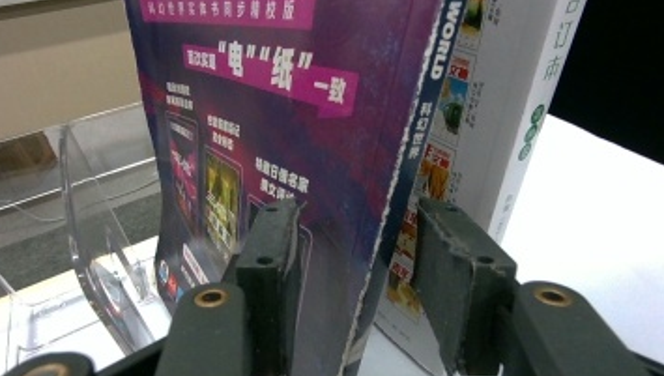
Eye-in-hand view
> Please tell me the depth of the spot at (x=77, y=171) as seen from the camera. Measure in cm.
25.1cm.
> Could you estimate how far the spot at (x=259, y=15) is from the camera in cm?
10.9cm.
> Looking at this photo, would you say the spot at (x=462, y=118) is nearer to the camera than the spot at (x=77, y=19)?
Yep.
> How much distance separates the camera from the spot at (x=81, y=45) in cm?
120.2cm.
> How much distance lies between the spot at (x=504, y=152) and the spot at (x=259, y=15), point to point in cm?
9.3cm.
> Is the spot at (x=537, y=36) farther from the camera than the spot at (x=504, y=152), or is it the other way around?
The spot at (x=504, y=152).
